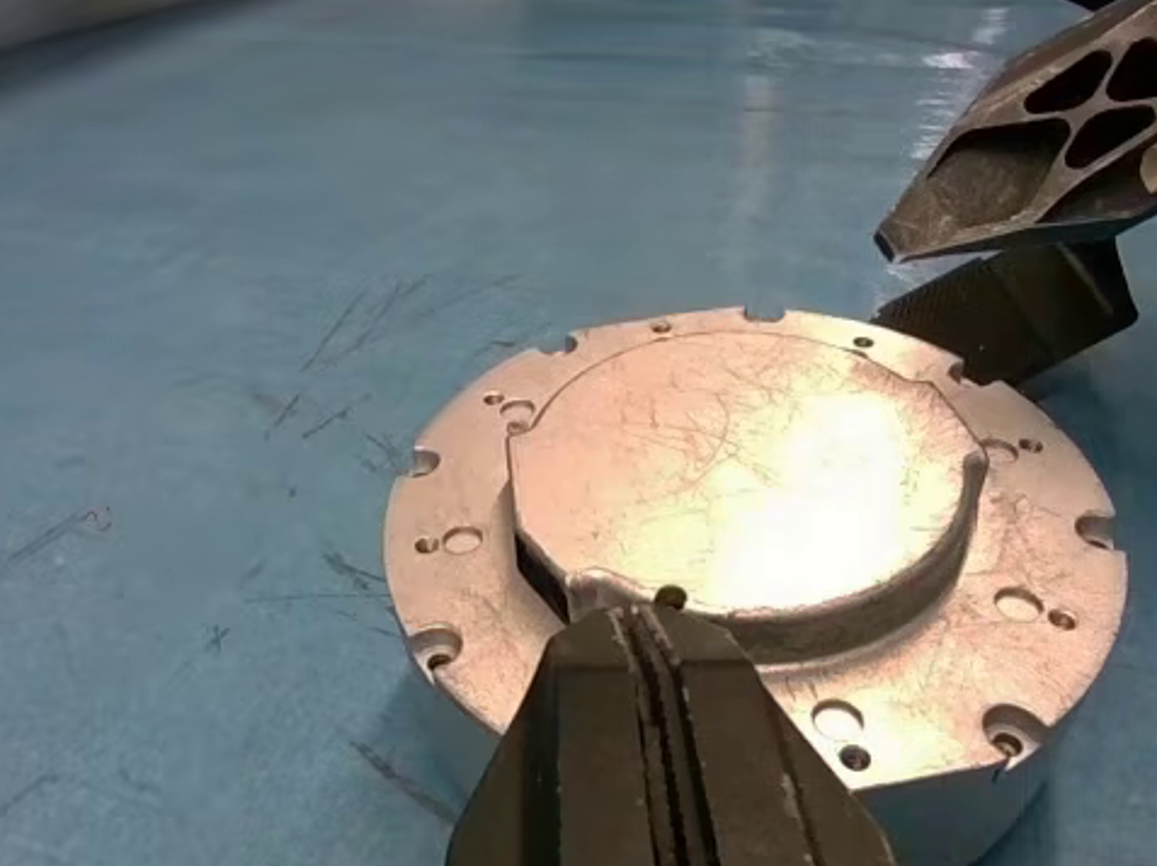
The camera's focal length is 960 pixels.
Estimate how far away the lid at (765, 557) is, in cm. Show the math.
Actual size ≈ 9.2 cm
Opposite edges: (423, 433), (1096, 677)
Apparent size = √((1096 − 423)² + (677 − 433)²) = 716 px
Distance = focal length × actual size / apparent size = 960 × 9.2 / 716 = 12.3 cm
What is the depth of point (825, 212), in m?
0.302
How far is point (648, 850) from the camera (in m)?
0.063
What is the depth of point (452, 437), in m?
0.140
